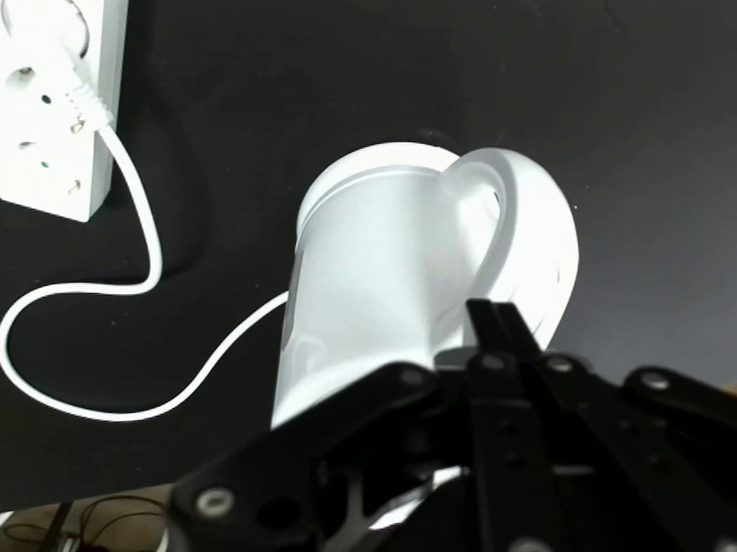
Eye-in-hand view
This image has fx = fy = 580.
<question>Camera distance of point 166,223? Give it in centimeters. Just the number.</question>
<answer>40.0</answer>
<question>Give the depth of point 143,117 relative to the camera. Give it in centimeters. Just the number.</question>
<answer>35.3</answer>
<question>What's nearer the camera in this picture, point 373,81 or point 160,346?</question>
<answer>point 373,81</answer>
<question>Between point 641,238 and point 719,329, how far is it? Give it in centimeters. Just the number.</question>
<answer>12.2</answer>
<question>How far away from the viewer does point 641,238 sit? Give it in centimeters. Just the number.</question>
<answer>40.2</answer>
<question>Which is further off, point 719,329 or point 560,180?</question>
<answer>point 719,329</answer>
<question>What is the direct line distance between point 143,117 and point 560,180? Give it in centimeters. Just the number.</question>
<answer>26.1</answer>
